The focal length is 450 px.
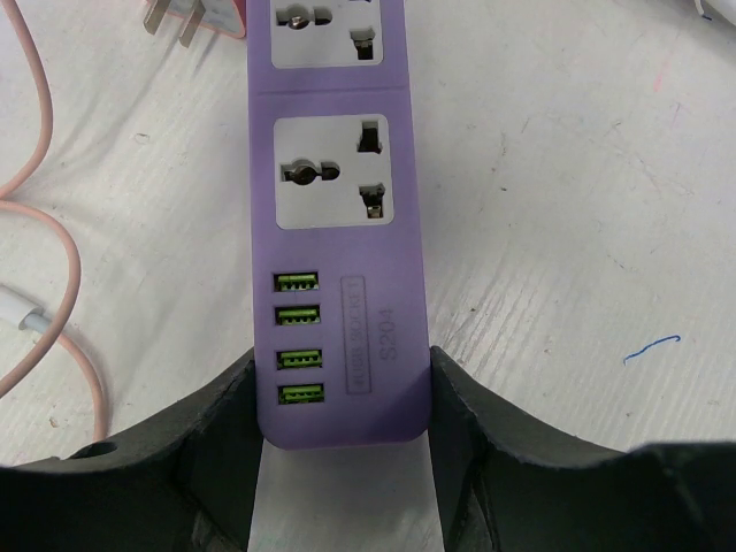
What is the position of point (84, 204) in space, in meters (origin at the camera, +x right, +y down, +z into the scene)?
(-0.101, -0.026, 0.154)

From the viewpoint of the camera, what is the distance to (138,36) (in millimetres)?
162

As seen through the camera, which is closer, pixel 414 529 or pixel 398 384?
pixel 398 384

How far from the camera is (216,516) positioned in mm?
90

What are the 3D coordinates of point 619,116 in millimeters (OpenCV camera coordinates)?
(94, -63, 170)

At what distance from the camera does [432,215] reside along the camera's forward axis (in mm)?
161

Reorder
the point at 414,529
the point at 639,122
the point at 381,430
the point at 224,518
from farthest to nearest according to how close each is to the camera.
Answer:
1. the point at 639,122
2. the point at 414,529
3. the point at 381,430
4. the point at 224,518

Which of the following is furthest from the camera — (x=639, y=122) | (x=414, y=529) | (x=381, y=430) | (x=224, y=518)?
(x=639, y=122)

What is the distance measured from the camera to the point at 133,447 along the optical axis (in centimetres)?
7.2

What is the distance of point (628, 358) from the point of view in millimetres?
160

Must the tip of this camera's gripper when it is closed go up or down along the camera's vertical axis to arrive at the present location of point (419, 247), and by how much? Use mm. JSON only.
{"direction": "up", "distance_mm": 33}

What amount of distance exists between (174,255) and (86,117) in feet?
0.196

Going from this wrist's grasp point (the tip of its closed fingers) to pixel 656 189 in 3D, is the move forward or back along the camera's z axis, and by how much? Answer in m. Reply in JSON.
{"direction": "forward", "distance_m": 0.020}

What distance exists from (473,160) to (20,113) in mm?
162

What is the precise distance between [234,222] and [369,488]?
102 millimetres

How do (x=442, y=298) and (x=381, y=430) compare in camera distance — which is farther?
(x=442, y=298)

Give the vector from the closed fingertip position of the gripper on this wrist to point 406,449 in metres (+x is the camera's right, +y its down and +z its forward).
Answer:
(0.019, 0.033, 0.003)

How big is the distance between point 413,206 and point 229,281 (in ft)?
0.228

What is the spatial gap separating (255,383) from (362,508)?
0.200ft

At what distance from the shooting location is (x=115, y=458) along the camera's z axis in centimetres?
6.6

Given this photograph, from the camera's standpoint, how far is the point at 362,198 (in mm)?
129

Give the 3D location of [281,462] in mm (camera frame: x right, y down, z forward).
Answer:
(-31, 61, 148)

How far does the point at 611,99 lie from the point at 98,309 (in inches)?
7.95

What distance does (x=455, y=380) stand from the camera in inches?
4.32

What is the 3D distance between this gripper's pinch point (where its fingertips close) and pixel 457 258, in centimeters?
5.0

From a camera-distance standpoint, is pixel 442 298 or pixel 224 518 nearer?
pixel 224 518

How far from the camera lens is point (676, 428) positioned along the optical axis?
0.158m
